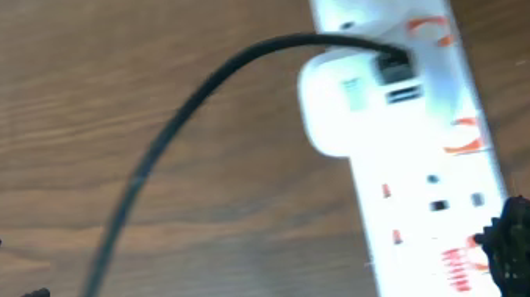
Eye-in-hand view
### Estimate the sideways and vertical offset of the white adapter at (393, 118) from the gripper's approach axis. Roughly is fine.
right by 0.08 metres, down by 0.04 metres

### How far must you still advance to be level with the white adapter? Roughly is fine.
0.13 metres

